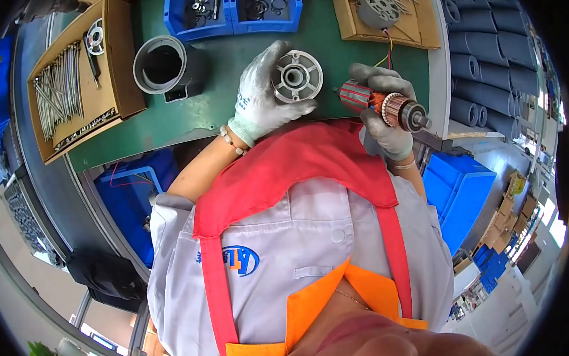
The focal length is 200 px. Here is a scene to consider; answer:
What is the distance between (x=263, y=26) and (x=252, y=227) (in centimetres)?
30.3

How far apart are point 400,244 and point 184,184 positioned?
315 mm

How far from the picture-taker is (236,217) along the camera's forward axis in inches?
7.27

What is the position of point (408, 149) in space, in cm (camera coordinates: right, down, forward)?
(18.8, -4.2, 25.4)

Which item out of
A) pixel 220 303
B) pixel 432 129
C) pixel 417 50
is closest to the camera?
pixel 220 303

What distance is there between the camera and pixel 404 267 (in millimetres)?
163

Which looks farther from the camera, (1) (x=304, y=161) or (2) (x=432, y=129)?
(2) (x=432, y=129)

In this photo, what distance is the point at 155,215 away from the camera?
267 millimetres

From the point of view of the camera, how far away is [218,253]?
0.564 ft

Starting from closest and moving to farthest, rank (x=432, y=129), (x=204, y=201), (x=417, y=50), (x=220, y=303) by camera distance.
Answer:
(x=220, y=303), (x=204, y=201), (x=417, y=50), (x=432, y=129)

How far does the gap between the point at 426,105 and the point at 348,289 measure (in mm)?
484

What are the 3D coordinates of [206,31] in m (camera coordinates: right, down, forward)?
(-0.126, -0.246, 0.243)

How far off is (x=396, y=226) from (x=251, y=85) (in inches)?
9.71

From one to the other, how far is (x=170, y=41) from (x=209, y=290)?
0.980ft

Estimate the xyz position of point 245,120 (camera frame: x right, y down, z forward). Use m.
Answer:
(-0.055, -0.082, 0.272)

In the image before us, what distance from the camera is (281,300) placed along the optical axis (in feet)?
0.478

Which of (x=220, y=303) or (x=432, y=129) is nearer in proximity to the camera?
(x=220, y=303)

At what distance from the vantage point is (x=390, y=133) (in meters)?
0.208

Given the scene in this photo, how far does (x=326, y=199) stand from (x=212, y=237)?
12.3 centimetres

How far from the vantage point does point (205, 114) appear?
34.4cm

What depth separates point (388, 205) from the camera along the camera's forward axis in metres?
0.198

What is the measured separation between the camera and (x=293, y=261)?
170 millimetres
